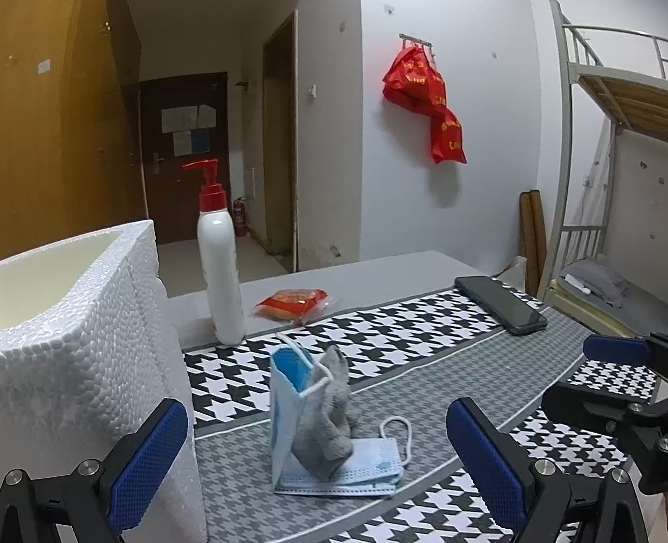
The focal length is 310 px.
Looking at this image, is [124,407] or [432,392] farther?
[432,392]

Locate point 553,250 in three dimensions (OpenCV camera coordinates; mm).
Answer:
(999, -126, 1175)

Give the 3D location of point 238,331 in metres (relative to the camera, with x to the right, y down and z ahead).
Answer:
(-0.105, 0.065, 0.330)

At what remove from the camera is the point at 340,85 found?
137.3 cm

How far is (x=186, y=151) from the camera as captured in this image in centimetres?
322.3

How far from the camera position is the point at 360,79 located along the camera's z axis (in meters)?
1.221

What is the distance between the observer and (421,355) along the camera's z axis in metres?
0.322

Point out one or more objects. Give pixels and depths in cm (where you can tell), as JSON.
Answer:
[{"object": "dark phone", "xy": [502, 304], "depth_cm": 41.3}, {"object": "bunk bed", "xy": [564, 158], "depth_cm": 101.2}, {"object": "blue face mask", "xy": [288, 413], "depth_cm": 15.4}, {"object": "grey sock", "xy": [330, 421], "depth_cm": 15.7}, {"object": "red snack packet", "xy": [293, 304], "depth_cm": 38.1}, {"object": "white foam box", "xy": [44, 362]}]

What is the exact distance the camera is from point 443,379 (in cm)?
28.4

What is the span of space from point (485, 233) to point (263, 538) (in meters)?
2.067

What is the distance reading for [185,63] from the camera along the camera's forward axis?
2803mm

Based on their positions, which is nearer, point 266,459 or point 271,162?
point 266,459

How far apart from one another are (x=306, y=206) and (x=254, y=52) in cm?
200.5

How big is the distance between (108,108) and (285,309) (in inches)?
86.63

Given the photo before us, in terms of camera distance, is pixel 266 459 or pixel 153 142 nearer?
pixel 266 459

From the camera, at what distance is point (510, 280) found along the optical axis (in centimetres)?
190.1

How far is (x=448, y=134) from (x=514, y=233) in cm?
107.3

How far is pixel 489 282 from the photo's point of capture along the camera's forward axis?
1.590ft
